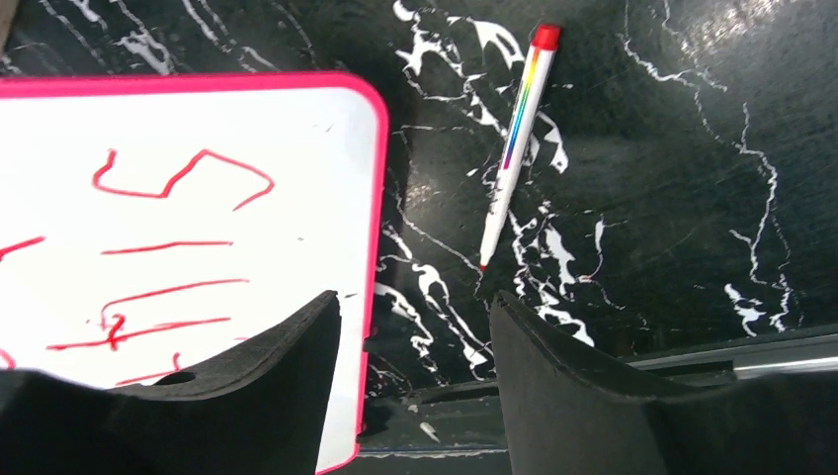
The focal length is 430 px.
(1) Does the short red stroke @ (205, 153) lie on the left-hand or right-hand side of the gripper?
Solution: Left for the short red stroke @ (205, 153).
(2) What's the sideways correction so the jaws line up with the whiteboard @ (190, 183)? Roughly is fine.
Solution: I'd say 9 cm left.
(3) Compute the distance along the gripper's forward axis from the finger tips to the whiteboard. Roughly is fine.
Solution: 6 cm in the pointing direction.
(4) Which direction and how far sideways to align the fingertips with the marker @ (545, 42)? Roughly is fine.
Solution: 6 cm right.
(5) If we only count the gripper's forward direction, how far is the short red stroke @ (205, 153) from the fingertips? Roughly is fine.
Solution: Looks like 6 cm.
